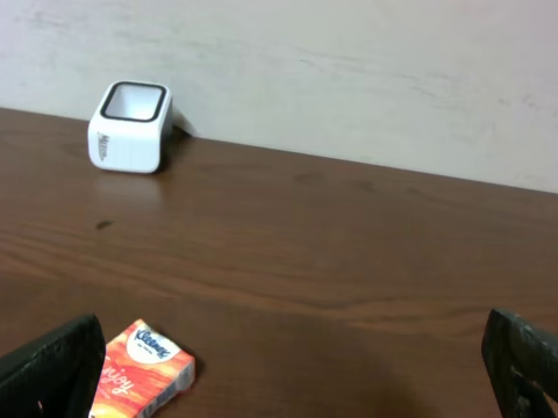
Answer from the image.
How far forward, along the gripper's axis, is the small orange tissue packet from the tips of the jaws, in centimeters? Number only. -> 8.6
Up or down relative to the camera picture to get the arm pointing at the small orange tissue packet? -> down
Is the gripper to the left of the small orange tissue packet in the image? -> no
